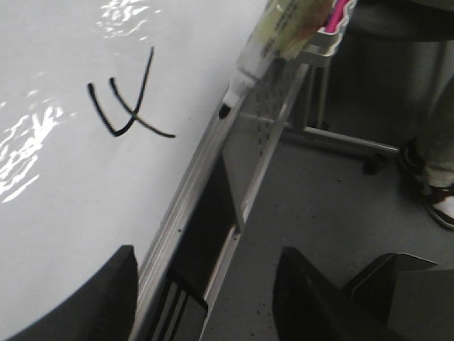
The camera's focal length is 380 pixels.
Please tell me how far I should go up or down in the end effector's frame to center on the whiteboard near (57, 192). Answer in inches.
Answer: 1.0 down
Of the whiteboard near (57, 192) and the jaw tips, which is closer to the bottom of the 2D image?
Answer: The jaw tips
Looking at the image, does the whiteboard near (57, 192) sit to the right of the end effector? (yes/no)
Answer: No
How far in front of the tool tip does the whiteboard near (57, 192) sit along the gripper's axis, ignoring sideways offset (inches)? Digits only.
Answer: 4.6
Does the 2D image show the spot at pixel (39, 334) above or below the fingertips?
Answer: Below
